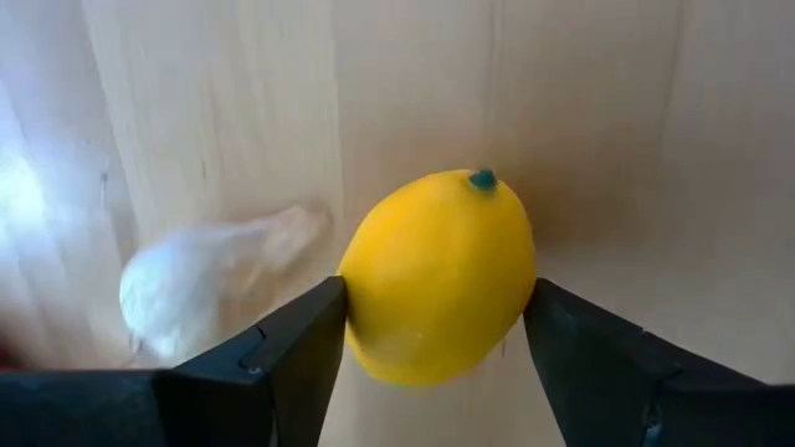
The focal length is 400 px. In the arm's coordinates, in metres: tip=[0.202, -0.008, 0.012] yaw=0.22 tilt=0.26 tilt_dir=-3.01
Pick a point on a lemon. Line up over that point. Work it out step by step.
Lemon: pixel (437, 276)
Where the gripper would land: (438, 297)
Gap right in the image ≈ 0.003 m
Gap up in the image ≈ 0.014 m
Image right, in the arm's axes = (cos(yaw), sin(yaw)) = (cos(0.22), sin(0.22)) = (0.976, 0.218)
Image up, in the arm's axes = (-sin(yaw), cos(yaw)) = (-0.218, 0.976)
Move = gap right × image right + gap up × image up = 0.003 × (0.976, 0.218) + 0.014 × (-0.218, 0.976) = (0.000, 0.014) m
Target = tip + move = (0.202, -0.008) + (0.000, 0.014) = (0.202, 0.006) m
Length of the move = √(0.000² + 0.014²) = 0.014 m
Lined up before moving (within 0.02 m)? 0.014 < 0.02, so yes
